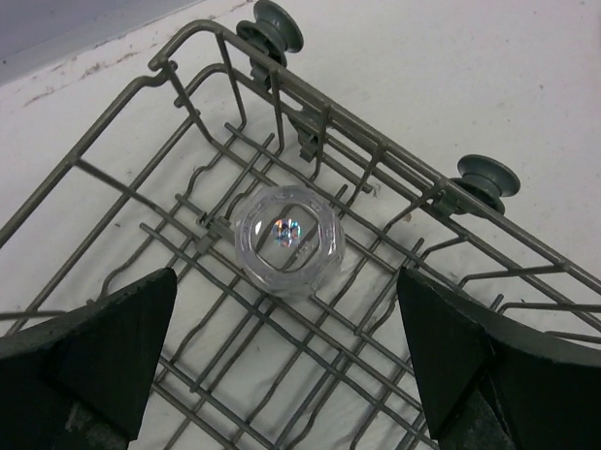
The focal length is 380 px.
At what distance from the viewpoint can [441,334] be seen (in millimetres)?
100

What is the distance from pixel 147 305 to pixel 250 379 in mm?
127

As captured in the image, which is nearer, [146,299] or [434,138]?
[146,299]

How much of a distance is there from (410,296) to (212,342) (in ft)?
0.473

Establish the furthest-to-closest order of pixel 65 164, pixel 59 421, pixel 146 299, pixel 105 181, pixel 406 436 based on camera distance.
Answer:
pixel 406 436, pixel 105 181, pixel 65 164, pixel 146 299, pixel 59 421

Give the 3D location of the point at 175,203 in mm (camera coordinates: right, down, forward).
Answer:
(-81, -14, 247)

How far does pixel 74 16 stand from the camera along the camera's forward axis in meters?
0.266

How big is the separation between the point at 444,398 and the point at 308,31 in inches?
9.99

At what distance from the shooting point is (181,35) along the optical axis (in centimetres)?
17.0

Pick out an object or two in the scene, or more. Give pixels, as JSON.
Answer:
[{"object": "grey wire dish rack", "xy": [378, 143]}, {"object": "small clear glass cup", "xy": [288, 238]}]

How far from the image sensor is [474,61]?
0.266 metres

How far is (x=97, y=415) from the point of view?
9.2 cm

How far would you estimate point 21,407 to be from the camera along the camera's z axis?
0.222 ft

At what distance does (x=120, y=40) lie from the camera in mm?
270

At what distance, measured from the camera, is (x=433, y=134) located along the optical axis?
257 mm

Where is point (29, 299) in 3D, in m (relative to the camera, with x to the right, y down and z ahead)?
(-0.169, 0.046, 0.234)

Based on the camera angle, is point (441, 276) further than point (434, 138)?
No

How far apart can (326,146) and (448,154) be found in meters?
0.082
